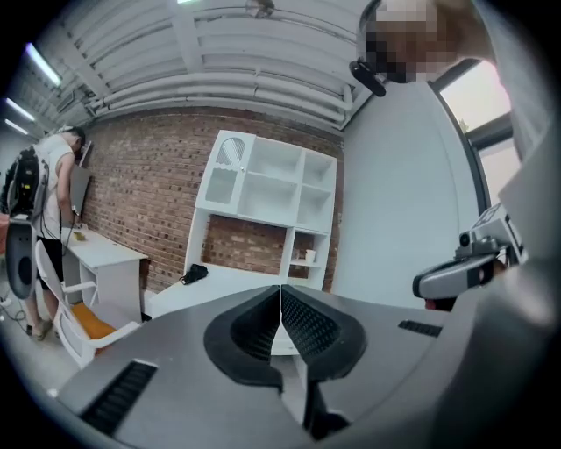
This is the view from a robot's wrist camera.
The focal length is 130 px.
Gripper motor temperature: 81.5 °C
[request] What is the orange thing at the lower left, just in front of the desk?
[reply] It is the seat of a white chair.
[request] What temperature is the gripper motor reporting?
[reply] 81.5 °C
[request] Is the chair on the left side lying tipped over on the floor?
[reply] No, the chair is standing upright.
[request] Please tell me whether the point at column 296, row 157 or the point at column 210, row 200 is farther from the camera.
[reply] the point at column 296, row 157
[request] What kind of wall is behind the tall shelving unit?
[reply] A brick wall
